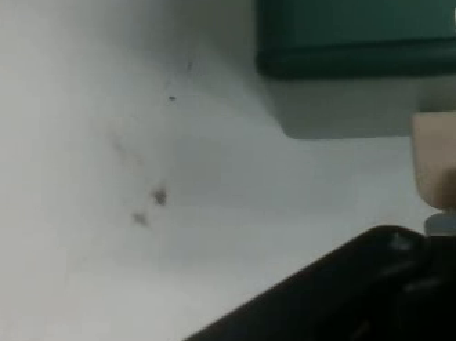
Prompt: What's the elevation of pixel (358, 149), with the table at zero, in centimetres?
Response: Pixel (358, 149) is 0.0 centimeters above the table.

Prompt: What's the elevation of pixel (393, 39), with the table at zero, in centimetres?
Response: Relative to the table, the height of pixel (393, 39) is 16.0 centimeters.

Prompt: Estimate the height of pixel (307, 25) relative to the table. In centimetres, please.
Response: Relative to the table, the height of pixel (307, 25) is 16.0 centimeters.

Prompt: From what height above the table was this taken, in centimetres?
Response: The camera is 36.1 centimeters above the table.

